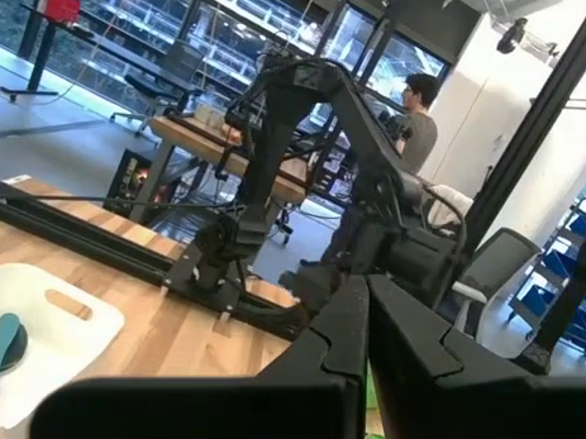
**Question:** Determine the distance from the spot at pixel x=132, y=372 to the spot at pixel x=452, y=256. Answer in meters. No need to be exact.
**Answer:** Approximately 0.41 m.

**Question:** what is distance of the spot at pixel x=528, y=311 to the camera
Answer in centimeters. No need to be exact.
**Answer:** Approximately 412 cm.

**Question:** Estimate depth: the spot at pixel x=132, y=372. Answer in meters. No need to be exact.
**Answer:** Approximately 0.51 m.

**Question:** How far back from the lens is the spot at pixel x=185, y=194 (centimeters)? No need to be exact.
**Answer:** Approximately 304 cm.

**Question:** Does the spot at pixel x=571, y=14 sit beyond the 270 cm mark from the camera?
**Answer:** Yep.

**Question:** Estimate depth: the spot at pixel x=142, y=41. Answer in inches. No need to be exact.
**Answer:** Approximately 174 in.

